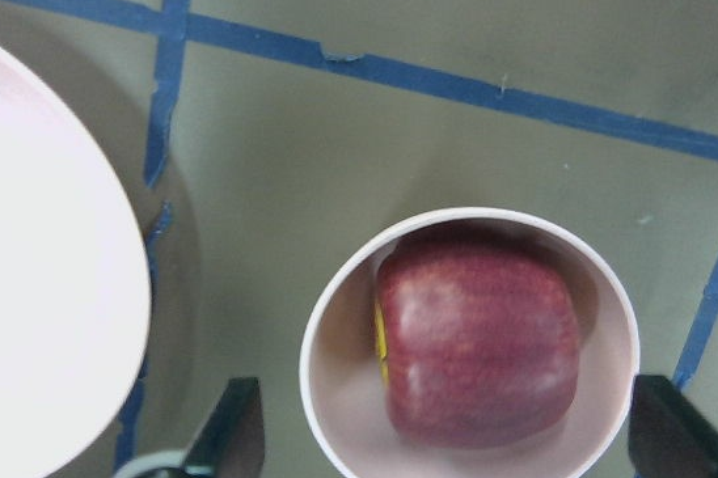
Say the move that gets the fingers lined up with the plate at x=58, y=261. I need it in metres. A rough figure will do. 0.15m left, then 0.02m up
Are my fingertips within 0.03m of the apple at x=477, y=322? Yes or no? no
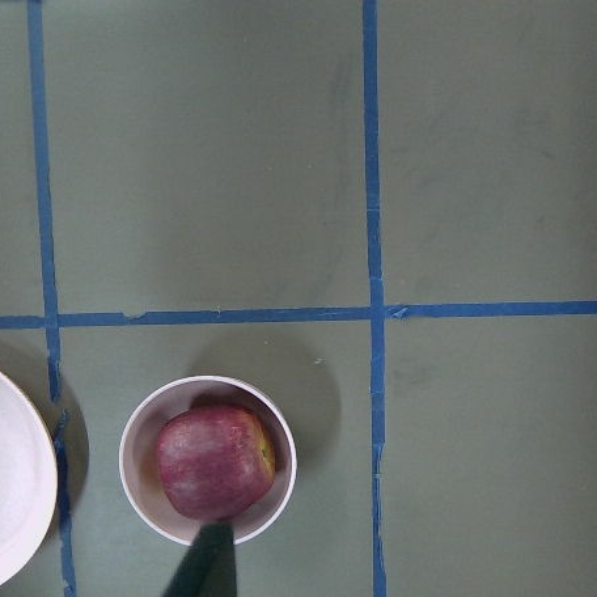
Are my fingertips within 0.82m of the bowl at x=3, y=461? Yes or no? yes
